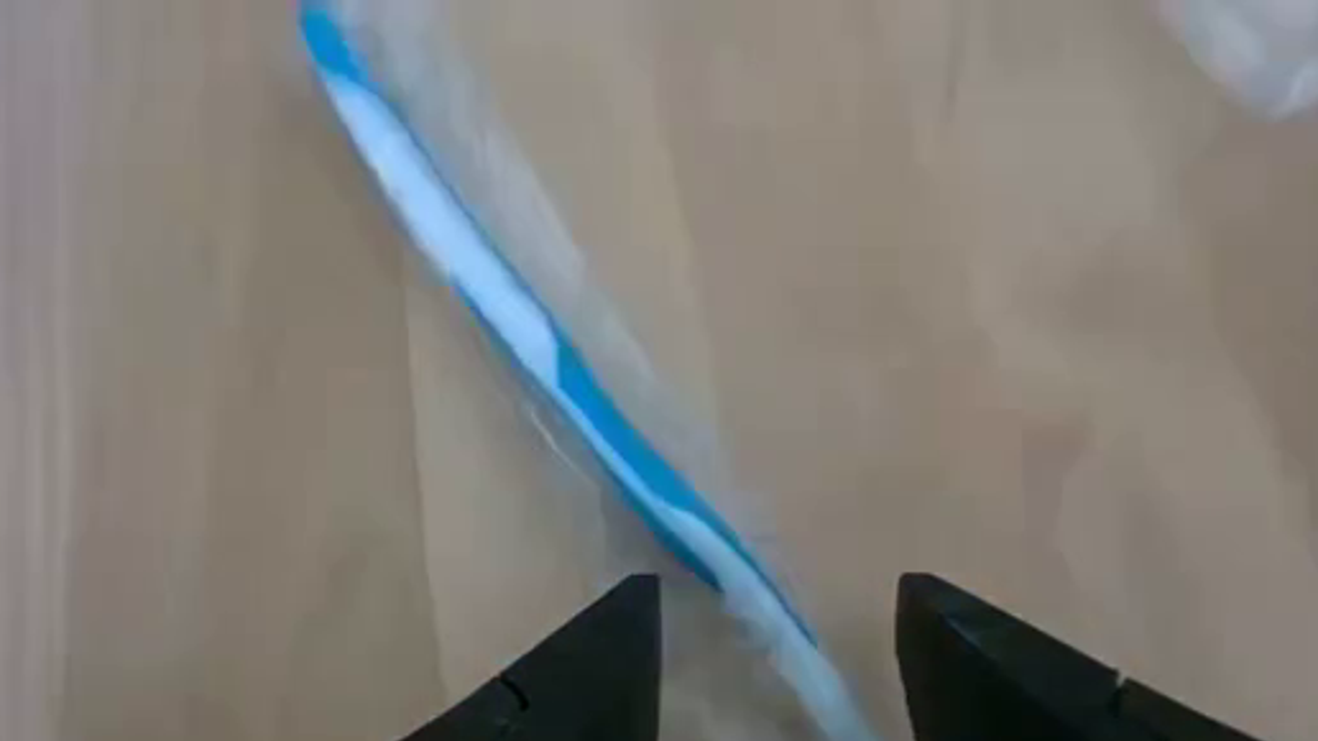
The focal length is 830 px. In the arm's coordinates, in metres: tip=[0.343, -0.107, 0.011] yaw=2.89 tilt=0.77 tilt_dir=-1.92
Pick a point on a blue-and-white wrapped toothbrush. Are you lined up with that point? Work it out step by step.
Blue-and-white wrapped toothbrush: pixel (555, 384)
Where the gripper would land if it went straight down: (764, 622)
Offset right in the image ≈ -0.032 m
Offset up in the image ≈ 0.034 m
Image right, in the arm's axes = (cos(yaw), sin(yaw)) = (cos(2.89), sin(2.89)) = (-0.969, 0.249)
Image up, in the arm's axes = (-sin(yaw), cos(yaw)) = (-0.249, -0.969)
Move = offset right · image right + offset up · image up = -0.032 · (-0.969, 0.249) + 0.034 · (-0.249, -0.969) = (0.023, -0.041) m
New position = tip + move = (0.343, -0.107) + (0.023, -0.041) = (0.366, -0.148) m
Length of the move = √(0.023² + (-0.041)²) = 0.047 m
Lined up (within 0.02 m)? 0.047 ≥ 0.02, so no
